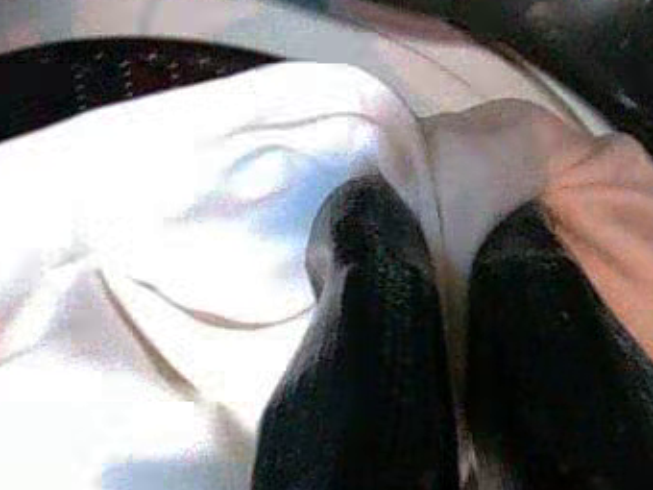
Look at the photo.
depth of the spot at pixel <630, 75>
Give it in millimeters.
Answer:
About 415 mm.
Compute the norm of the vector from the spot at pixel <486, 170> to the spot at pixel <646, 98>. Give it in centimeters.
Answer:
About 36.4 cm.
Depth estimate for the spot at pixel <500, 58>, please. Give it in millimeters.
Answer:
About 445 mm.
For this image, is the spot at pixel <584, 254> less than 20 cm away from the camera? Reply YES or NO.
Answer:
YES.
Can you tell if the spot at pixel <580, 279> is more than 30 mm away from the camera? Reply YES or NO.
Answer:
YES.
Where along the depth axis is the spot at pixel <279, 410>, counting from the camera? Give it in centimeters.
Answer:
About 6.9 cm.
